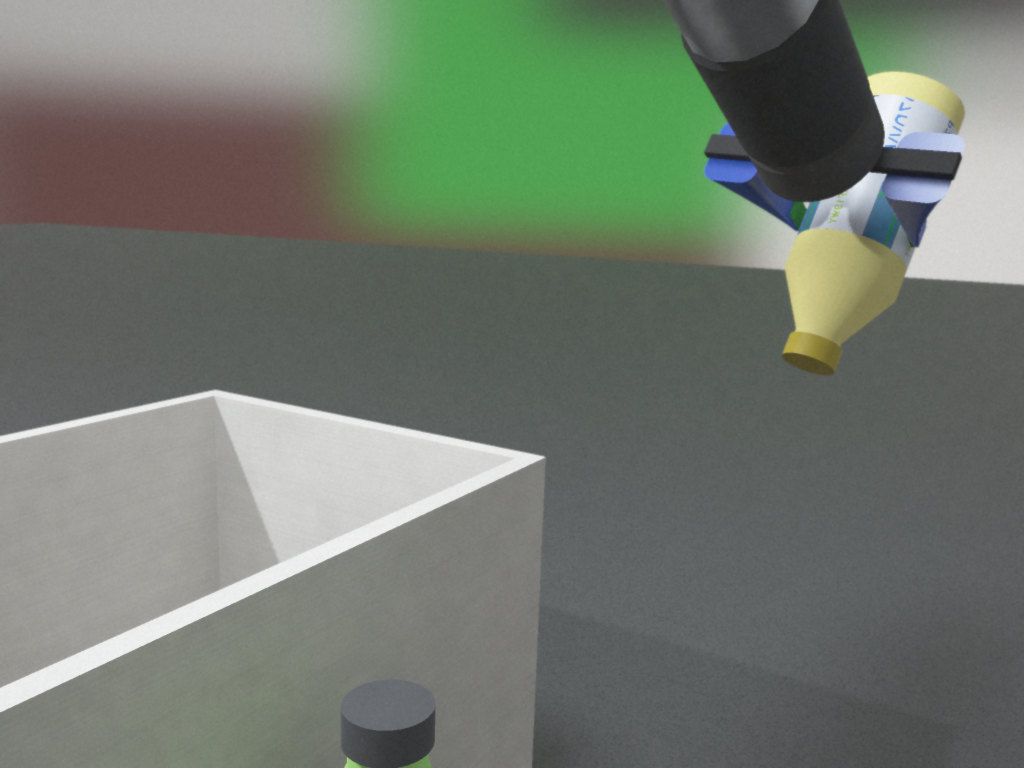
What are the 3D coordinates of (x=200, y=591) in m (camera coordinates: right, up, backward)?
(-0.213, -0.142, -0.648)

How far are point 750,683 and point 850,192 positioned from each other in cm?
38.8

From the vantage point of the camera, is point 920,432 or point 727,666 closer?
point 727,666

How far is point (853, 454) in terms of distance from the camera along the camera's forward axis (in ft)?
4.457

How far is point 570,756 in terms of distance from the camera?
0.621 meters

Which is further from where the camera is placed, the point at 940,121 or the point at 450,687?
the point at 940,121

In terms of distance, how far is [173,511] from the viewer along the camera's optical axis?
2.029ft

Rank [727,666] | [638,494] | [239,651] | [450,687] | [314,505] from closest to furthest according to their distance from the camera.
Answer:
[239,651] < [450,687] < [314,505] < [727,666] < [638,494]

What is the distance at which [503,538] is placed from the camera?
1.615 ft

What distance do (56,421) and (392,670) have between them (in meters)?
1.142

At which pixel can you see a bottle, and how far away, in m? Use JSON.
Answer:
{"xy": [859, 234], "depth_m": 0.514}

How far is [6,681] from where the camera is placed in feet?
1.749

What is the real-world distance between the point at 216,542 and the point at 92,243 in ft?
14.264

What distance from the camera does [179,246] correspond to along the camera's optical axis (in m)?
4.538

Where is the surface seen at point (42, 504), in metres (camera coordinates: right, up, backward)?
(-0.266, -0.068, -0.537)

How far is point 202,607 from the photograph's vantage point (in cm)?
32.7

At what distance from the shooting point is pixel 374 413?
149.5 centimetres

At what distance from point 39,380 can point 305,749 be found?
146.9 centimetres
